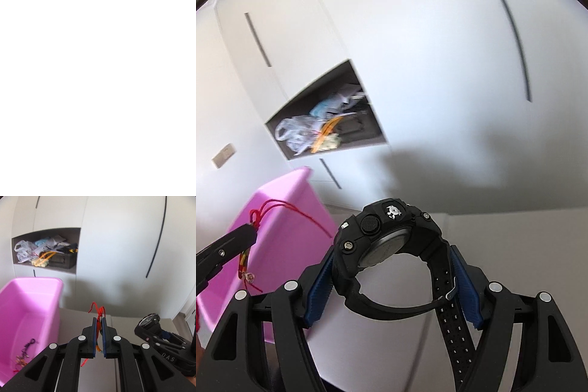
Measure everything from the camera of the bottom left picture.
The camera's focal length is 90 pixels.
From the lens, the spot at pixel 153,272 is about 0.55 meters away.
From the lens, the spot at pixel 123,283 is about 0.65 meters away.
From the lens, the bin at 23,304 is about 0.32 meters away.
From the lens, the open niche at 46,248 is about 0.77 meters away.
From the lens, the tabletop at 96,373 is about 0.22 meters away.
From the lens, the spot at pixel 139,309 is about 0.74 meters away.
